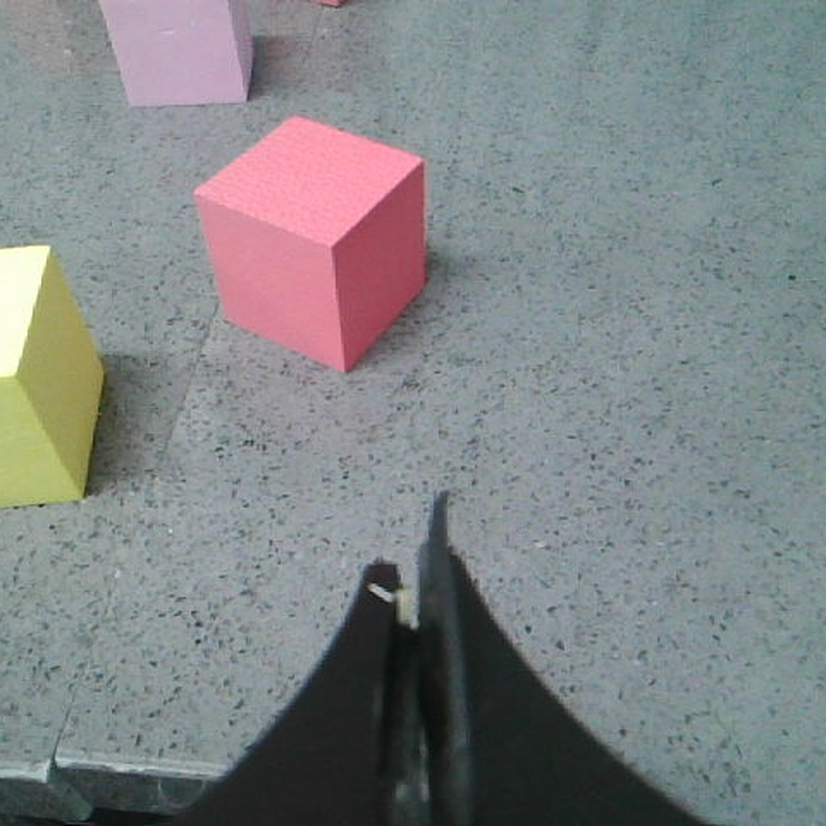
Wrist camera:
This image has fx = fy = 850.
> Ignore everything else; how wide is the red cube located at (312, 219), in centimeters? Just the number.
9.7
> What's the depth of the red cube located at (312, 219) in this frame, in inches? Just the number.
11.4
